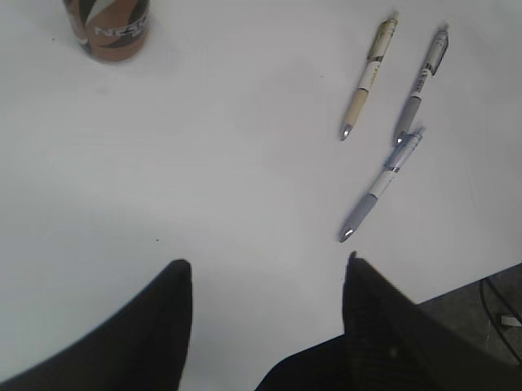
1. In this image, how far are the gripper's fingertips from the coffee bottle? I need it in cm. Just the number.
22.9
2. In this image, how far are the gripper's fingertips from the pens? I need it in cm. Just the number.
30.6
